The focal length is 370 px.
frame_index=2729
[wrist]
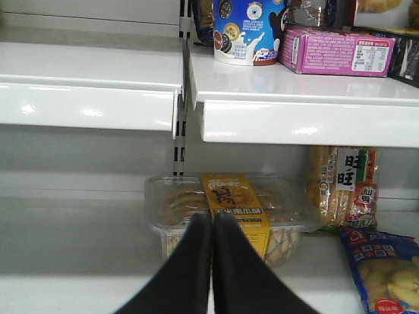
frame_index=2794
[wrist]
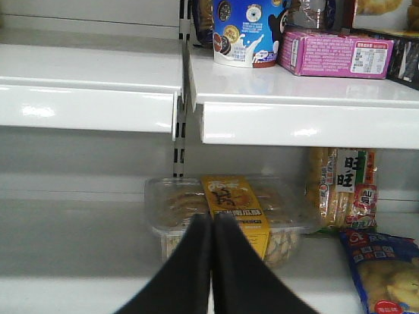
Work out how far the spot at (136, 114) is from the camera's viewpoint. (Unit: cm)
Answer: 27 centimetres
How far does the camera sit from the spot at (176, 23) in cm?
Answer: 58 centimetres
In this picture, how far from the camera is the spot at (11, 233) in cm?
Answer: 59 centimetres
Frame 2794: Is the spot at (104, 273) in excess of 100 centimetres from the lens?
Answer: no
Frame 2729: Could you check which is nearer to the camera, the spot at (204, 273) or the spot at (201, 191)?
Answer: the spot at (204, 273)
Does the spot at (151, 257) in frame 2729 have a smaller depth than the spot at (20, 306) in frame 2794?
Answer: no
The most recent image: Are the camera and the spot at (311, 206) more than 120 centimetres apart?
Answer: no
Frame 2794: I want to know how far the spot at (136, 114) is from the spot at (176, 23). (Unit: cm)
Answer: 36 centimetres
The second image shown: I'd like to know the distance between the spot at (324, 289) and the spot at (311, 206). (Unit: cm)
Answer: 11 centimetres
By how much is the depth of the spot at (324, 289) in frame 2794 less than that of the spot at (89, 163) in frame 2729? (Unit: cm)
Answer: 15 centimetres
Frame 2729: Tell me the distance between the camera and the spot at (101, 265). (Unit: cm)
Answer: 53 centimetres
